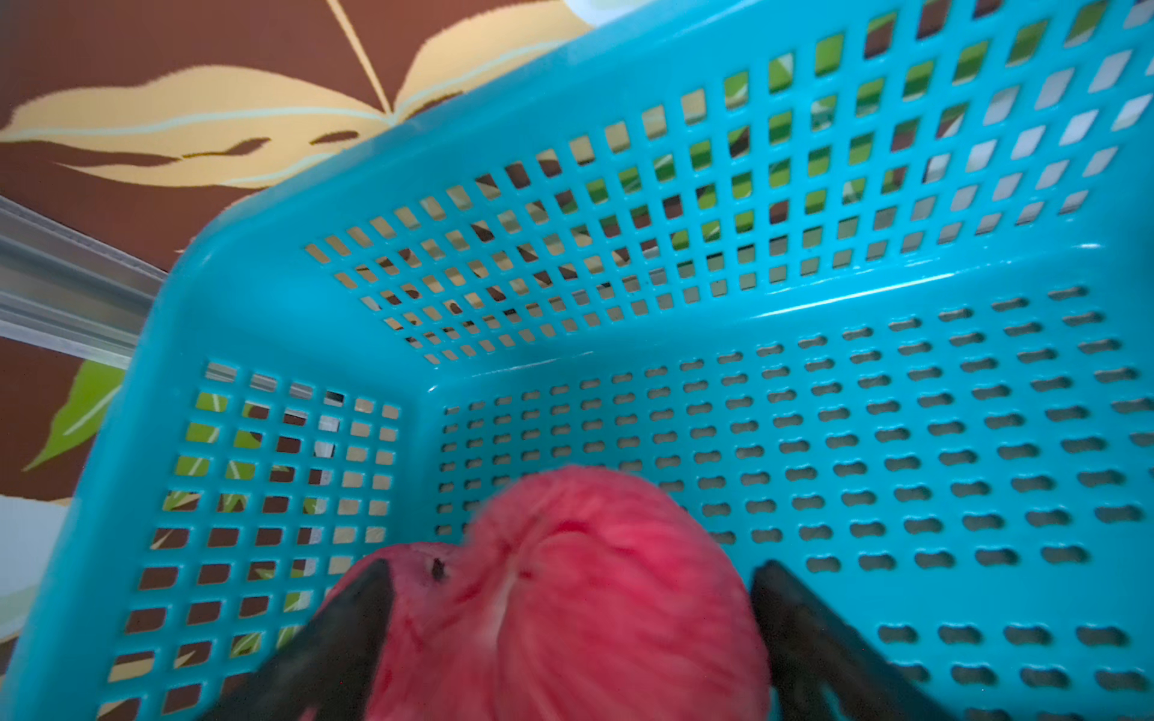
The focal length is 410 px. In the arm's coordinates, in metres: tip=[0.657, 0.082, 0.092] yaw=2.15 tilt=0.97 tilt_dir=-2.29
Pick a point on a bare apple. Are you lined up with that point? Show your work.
Bare apple: at (580, 623)
Spot straight below the gripper: (574, 584)
Error right in the picture ≈ 0.010 m
Error up in the picture ≈ -0.005 m
Picture right, in the arm's axes = (cos(yaw), sin(yaw)) = (cos(2.15), sin(2.15)) = (-0.547, 0.837)
Picture up, in the arm's axes = (-sin(yaw), cos(yaw)) = (-0.837, -0.547)
Move = error right × picture right + error up × picture up = 0.010 × (-0.547, 0.837) + (-0.005) × (-0.837, -0.547) = (-0.001, 0.011) m
Target = tip + move = (0.657, 0.082) + (-0.001, 0.011) = (0.656, 0.093) m
Distance to move = √((-0.001)² + 0.011²) = 0.011 m
Lined up (within 0.02 m)? 0.011 < 0.02, so yes
